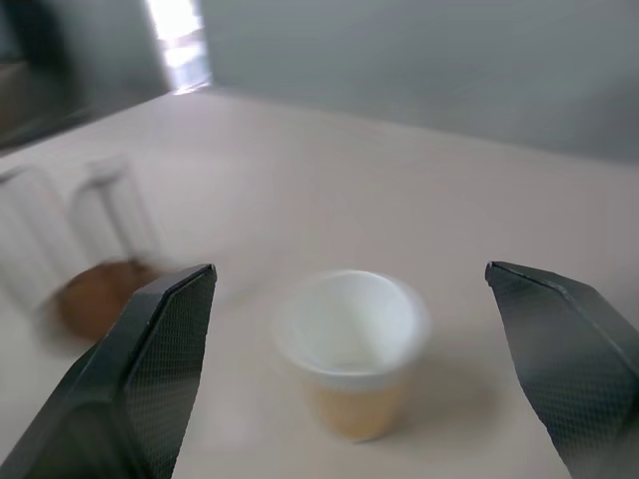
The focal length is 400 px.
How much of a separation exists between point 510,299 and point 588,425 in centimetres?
3.1

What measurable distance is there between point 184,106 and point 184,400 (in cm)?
92.9

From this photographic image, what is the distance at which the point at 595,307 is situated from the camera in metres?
0.071

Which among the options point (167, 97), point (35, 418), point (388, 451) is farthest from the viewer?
point (167, 97)

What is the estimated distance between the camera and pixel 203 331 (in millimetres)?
92

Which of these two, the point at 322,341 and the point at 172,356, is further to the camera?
the point at 322,341

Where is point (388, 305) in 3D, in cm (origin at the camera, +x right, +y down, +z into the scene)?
(4.7, 4.3, 25.3)

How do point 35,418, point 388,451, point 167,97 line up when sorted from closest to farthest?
1. point 35,418
2. point 388,451
3. point 167,97

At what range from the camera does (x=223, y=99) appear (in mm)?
926

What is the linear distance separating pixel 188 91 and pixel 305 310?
2.931ft

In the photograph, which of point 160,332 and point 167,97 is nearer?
point 160,332

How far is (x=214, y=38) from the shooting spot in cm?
89.9

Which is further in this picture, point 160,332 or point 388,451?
point 388,451

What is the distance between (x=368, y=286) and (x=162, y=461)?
8.06 inches

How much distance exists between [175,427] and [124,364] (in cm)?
2.0

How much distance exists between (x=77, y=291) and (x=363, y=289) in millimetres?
270

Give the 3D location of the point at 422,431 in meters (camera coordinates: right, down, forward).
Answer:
(0.069, 0.123, 0.252)

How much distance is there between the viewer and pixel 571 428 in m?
0.071

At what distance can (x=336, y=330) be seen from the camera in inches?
10.09

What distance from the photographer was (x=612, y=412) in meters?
0.063

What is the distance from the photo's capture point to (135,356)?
62 millimetres

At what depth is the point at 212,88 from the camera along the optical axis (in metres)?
0.983

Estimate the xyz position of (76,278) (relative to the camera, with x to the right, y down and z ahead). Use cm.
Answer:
(-22.7, 3.8, 37.3)
